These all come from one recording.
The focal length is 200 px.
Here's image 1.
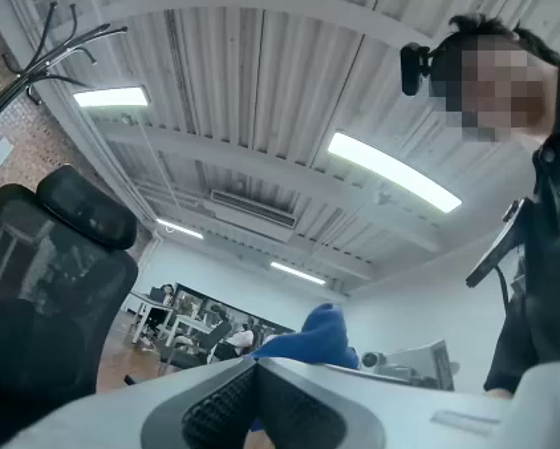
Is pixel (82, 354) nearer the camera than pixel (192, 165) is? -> Yes
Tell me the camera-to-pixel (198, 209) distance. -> 3.38 m
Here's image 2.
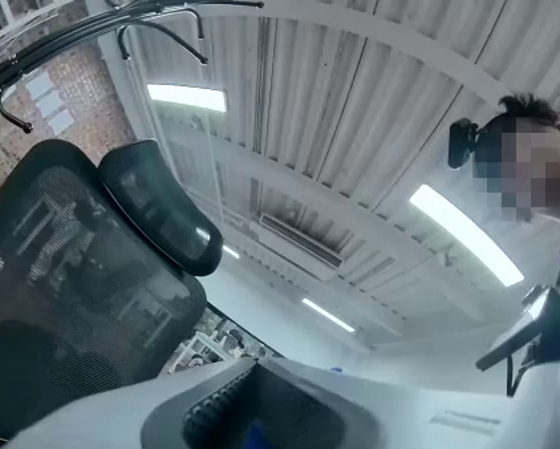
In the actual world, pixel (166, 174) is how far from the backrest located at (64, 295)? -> 0.29 m
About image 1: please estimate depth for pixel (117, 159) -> 2.82 m
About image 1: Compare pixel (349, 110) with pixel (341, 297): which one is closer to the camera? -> Pixel (349, 110)
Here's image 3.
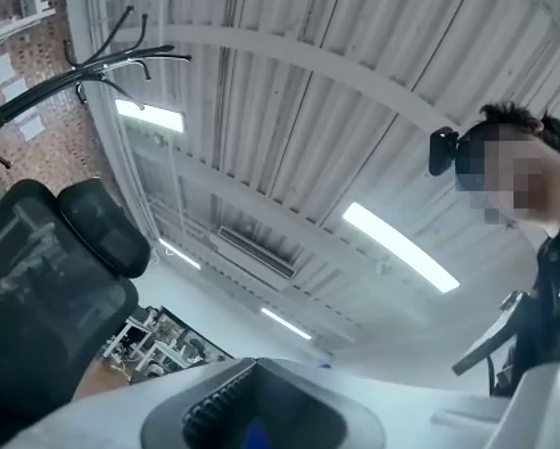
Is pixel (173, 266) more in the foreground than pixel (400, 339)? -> No
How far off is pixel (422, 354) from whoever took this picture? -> 2.02 m
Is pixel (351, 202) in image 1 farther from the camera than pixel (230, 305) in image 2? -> No
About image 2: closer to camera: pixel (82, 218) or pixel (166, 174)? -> Pixel (82, 218)
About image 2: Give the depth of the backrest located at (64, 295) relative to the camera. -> 0.18 m
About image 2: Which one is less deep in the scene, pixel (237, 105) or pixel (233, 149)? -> Pixel (237, 105)
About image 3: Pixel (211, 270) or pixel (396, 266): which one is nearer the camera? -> Pixel (396, 266)
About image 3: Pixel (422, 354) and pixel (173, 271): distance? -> 4.59 m
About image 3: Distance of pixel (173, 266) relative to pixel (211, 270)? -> 0.90 m
